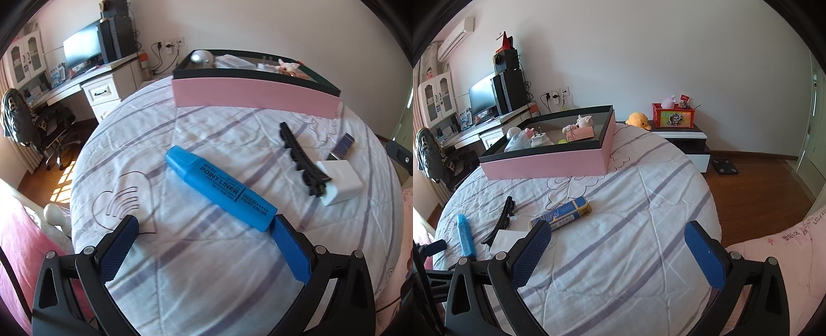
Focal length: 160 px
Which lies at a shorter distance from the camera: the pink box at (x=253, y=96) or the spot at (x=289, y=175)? the spot at (x=289, y=175)
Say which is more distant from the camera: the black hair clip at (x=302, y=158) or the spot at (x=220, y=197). the black hair clip at (x=302, y=158)
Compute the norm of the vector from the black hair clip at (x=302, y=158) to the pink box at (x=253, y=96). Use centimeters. 12.5 centimetres
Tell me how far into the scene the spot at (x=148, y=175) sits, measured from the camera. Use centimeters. 14.1 centimetres
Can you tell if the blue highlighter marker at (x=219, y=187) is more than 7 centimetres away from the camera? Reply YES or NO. YES
